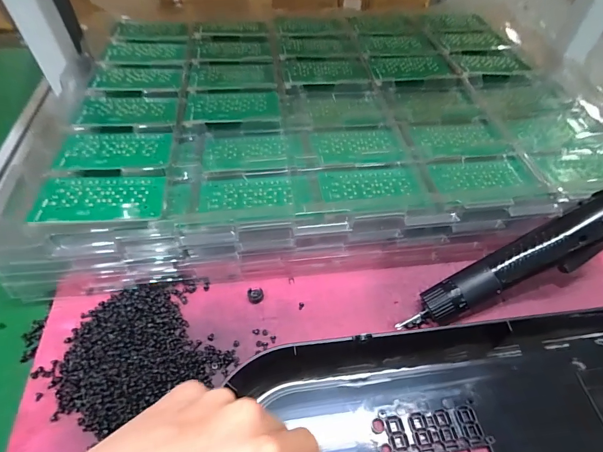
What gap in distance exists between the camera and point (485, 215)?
345mm

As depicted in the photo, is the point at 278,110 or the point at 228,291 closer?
the point at 228,291

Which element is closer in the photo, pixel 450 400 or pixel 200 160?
pixel 450 400

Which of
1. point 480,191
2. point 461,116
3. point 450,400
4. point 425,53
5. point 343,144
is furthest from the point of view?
point 425,53

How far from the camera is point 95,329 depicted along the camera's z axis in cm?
31.8

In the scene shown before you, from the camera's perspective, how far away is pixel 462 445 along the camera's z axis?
27.0 cm

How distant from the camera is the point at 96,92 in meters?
0.442

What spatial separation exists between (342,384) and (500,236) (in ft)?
0.733

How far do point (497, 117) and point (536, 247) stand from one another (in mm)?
205

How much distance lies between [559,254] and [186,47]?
1.664 ft

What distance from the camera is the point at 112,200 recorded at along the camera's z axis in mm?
335

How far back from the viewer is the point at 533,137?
426 mm

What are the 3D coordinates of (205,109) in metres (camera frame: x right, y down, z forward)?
(-0.109, -0.133, 0.430)

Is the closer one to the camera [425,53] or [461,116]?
[461,116]

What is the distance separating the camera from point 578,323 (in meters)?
0.326

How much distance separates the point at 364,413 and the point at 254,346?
0.106 metres

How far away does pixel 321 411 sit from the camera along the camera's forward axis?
0.281m

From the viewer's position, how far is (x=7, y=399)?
29.5 centimetres

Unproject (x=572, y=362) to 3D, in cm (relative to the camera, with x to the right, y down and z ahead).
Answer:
(22.9, 11.6, 30.6)

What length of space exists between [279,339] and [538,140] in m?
0.363

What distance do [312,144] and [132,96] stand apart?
219 mm

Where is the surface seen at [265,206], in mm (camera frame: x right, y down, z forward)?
(-34, -19, 353)

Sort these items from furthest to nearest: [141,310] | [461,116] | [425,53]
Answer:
[425,53]
[461,116]
[141,310]
